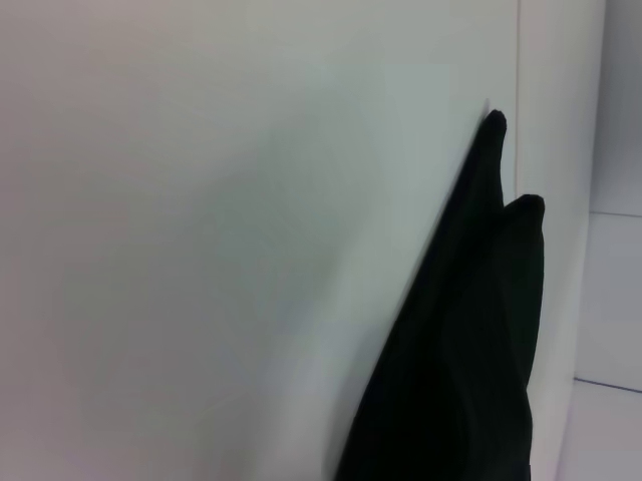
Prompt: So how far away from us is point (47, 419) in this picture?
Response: Approximately 88 mm

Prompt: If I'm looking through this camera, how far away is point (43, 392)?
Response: Approximately 87 mm

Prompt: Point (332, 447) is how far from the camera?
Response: Approximately 178 mm

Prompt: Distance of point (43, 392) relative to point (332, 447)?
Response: Approximately 107 mm

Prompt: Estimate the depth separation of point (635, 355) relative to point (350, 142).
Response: Approximately 973 mm

